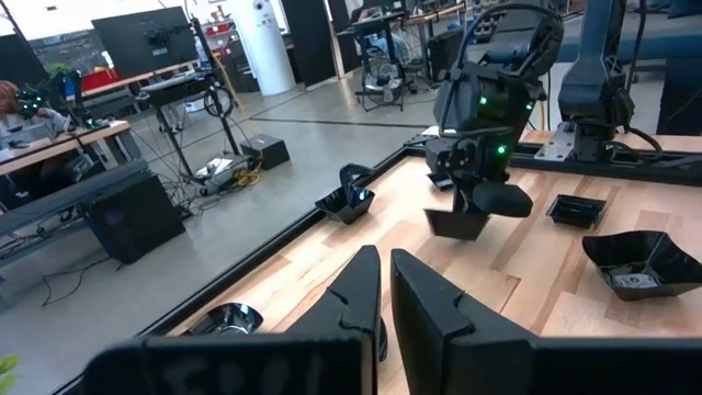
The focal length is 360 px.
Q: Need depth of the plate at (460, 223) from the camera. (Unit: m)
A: 0.49 metres, roughly.
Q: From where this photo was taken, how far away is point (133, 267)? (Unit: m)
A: Maybe 2.42 metres.
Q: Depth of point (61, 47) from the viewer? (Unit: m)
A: Depth: 3.88 metres.
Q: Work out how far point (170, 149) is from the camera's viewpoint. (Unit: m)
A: About 3.85 metres from the camera.
